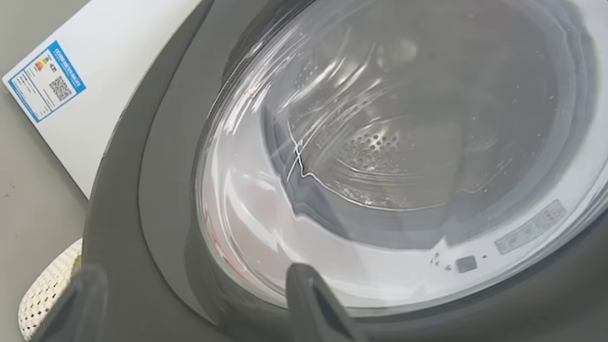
Could you check if pixel (5, 0) is closer to the camera than 1000 millimetres? True or false? Answer: True.
distance from camera to the blue label at pixel (47, 81)? Answer in a sentence. Answer: I'd say 585 millimetres.
Pixel (110, 11) from pixel (5, 0), distance? Answer in a sentence. Answer: That's roughly 224 millimetres.
